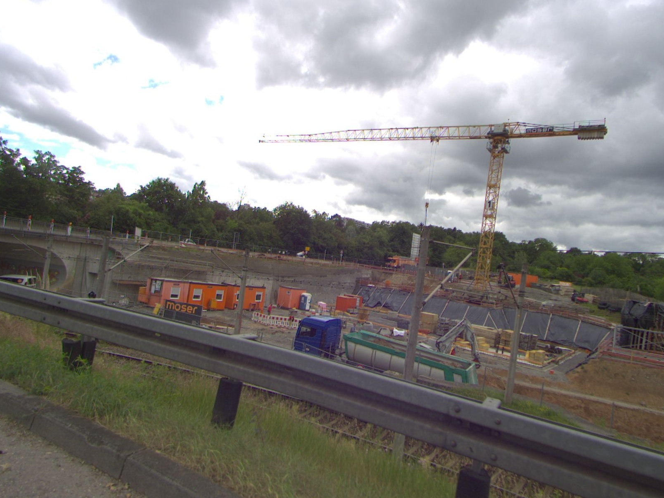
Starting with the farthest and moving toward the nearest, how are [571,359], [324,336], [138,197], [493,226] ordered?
[138,197], [493,226], [571,359], [324,336]

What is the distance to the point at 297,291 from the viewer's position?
189 feet

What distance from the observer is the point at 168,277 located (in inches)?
1864

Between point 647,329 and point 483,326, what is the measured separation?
16703 mm

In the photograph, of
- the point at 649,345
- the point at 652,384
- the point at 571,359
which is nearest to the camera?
the point at 652,384

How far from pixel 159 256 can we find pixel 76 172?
2760cm

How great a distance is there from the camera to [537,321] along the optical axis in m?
59.1

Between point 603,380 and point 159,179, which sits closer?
point 603,380

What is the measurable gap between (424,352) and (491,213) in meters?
47.9

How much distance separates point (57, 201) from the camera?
62.8m

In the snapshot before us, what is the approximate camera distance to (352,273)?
7761 cm

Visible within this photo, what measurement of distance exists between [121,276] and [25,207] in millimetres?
21059

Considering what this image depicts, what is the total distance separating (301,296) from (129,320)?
26.2 meters

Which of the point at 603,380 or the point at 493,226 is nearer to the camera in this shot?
the point at 603,380

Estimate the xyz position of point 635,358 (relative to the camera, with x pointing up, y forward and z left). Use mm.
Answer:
(-8997, 33837, -25933)

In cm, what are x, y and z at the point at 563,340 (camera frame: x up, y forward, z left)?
(-1216, 5522, -3204)

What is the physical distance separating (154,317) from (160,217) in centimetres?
3788

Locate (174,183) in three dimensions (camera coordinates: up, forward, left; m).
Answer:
(11.32, 75.47, 28.43)

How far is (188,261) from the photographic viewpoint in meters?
54.3

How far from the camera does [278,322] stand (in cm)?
4029

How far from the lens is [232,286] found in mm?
48548

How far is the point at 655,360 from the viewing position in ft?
109

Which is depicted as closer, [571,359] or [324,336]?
[324,336]
